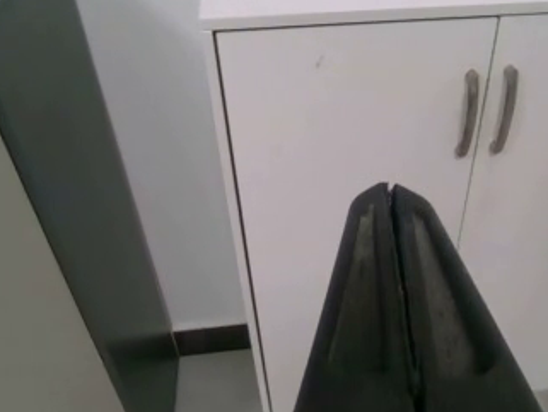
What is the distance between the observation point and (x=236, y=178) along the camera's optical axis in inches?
21.79

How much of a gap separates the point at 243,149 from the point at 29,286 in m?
0.279

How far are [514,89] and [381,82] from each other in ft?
0.422

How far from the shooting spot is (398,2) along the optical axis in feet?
1.553

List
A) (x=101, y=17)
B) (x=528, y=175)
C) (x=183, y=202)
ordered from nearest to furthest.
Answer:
(x=528, y=175) → (x=101, y=17) → (x=183, y=202)

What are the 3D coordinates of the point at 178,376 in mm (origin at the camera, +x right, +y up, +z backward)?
(-176, -320, -1062)

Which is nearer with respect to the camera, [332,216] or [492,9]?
[492,9]

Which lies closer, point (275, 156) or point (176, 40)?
point (275, 156)

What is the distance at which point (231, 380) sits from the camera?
1.044m

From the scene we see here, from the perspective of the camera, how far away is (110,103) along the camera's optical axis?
0.789 m

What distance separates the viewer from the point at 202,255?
0.963m

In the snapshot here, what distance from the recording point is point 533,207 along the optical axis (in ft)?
1.983

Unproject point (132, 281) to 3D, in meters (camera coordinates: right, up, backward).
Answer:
(-0.203, -0.110, -0.840)

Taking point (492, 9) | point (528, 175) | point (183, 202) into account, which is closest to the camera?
point (492, 9)

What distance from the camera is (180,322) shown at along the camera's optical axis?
1.057 metres

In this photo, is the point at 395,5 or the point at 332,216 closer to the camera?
the point at 395,5

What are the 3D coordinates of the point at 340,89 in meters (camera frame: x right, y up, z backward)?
(0.061, 0.105, -0.506)

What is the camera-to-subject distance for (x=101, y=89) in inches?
30.60

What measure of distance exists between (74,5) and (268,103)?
33.4 cm

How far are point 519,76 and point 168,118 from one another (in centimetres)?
48.1

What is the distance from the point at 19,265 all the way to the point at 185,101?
1.015ft

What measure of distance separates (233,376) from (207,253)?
25.7cm

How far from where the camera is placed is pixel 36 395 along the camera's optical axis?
2.410 feet
